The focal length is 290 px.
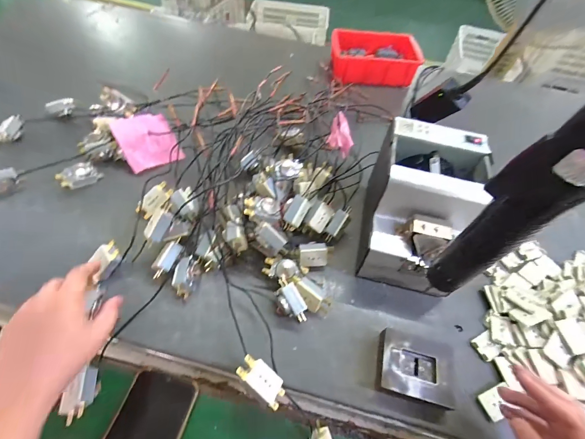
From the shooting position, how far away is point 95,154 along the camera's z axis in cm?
49.8

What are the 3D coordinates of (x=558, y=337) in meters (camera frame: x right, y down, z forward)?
(0.318, 0.141, 0.345)

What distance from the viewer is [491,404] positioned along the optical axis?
32.1cm

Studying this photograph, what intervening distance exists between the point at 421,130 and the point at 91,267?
429mm

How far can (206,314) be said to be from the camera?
377 millimetres

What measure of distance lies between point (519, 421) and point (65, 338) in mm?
409

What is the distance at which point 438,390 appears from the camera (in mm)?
318

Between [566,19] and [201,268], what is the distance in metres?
1.009

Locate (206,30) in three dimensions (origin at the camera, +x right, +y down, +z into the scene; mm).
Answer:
(-533, -1175, 1830)

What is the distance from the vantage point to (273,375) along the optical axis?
323 mm

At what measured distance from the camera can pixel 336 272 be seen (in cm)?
41.9

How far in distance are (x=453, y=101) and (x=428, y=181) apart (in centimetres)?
25.5

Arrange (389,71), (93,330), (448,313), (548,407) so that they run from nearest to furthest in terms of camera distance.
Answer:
(548,407), (93,330), (448,313), (389,71)

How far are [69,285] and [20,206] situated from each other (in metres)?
0.242

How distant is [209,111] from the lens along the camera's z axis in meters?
0.565

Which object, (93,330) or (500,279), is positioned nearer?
(93,330)

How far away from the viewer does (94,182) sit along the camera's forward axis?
48.5 centimetres

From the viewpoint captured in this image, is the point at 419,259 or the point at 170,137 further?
the point at 170,137

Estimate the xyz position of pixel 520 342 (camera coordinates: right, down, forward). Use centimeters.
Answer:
(28.1, 15.1, 35.9)

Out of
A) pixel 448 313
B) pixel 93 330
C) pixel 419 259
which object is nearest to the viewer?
pixel 93 330

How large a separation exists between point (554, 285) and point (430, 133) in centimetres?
27.2

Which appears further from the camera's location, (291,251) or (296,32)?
(296,32)

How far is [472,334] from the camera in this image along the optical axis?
376 millimetres
